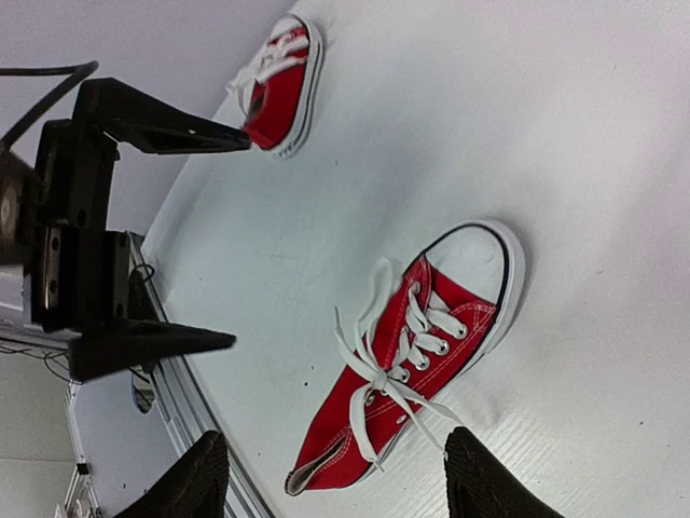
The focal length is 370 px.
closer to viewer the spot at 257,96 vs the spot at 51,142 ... spot at 51,142
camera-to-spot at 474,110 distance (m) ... 0.308
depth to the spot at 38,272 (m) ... 0.135
